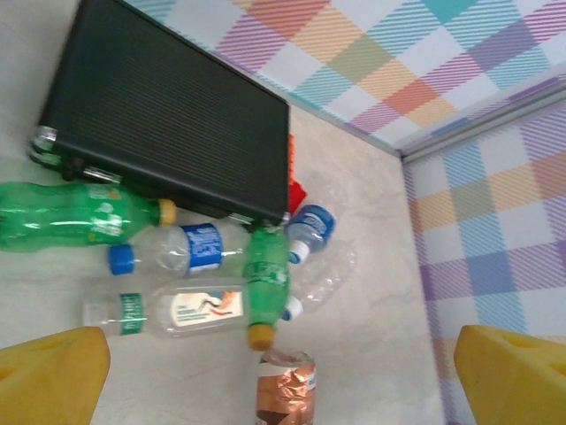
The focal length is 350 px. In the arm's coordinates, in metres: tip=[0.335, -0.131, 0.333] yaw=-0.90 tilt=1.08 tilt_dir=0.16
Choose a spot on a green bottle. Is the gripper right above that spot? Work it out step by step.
Green bottle: pixel (42, 217)
Going straight down, the gripper lands at: (44, 364)
Offset right in the picture ≈ -0.038 m
Offset up in the picture ≈ 0.112 m
Picture right, in the arm's axes = (cos(yaw), sin(yaw)) = (cos(-0.90), sin(-0.90)) = (0.622, -0.783)
Picture up, in the arm's axes = (-sin(yaw), cos(yaw)) = (0.783, 0.622)
Move = offset right * picture right + offset up * picture up = -0.038 * (0.622, -0.783) + 0.112 * (0.783, 0.622) = (0.064, 0.099) m
New position = tip + move = (0.335, -0.131) + (0.064, 0.099) = (0.399, -0.032) m
Distance to move = sqrt(0.064^2 + 0.099^2) = 0.118 m
Lined up (within 0.02 m)? 0.118 >= 0.02, so no
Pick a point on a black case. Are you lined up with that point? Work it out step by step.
Black case: pixel (144, 110)
Going straight down, the gripper lands at: (44, 364)
Offset right in the picture ≈ 0.022 m
Offset up in the picture ≈ 0.247 m
Picture right, in the arm's axes = (cos(yaw), sin(yaw)) = (cos(-0.90), sin(-0.90)) = (0.622, -0.783)
Picture up, in the arm's axes = (-sin(yaw), cos(yaw)) = (0.783, 0.622)
Move = offset right * picture right + offset up * picture up = 0.022 * (0.622, -0.783) + 0.247 * (0.783, 0.622) = (0.207, 0.136) m
New position = tip + move = (0.335, -0.131) + (0.207, 0.136) = (0.542, 0.005) m
Distance to move = sqrt(0.207^2 + 0.136^2) = 0.248 m
Lined up (within 0.02 m)? 0.248 >= 0.02, so no
